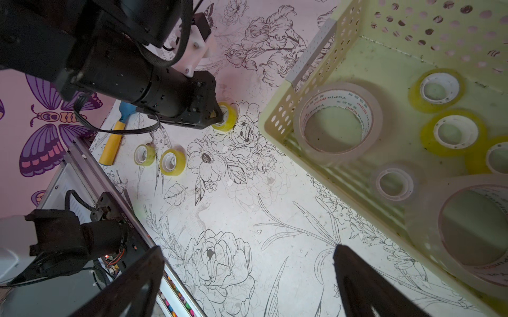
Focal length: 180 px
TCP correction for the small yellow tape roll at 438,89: right 23.1 cm, up 5.8 cm
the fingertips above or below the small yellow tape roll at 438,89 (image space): below
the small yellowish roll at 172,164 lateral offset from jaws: left 15.5 cm
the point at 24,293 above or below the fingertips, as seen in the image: below
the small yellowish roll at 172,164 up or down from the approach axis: down
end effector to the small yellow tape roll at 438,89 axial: 17.0 cm
